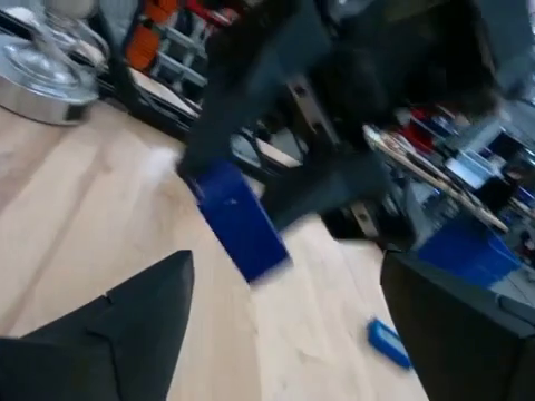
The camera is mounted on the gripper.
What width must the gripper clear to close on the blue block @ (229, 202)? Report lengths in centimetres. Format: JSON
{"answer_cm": 1.7}
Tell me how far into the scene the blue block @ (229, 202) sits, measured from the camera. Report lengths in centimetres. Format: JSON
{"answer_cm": 11.4}
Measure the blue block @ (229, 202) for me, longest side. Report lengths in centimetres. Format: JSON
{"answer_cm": 3.9}
